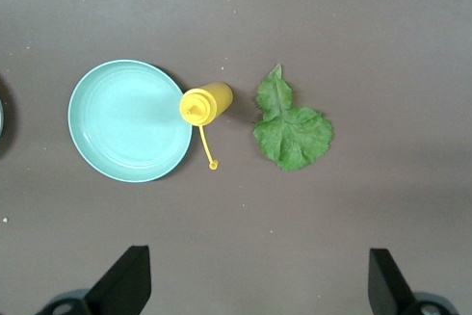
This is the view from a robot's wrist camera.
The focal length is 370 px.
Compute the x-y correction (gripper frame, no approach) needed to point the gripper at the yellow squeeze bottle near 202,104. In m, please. left 0.089 m / up 0.046 m
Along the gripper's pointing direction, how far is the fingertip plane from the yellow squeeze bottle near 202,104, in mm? around 297 mm
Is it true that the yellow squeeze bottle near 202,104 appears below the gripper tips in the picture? no
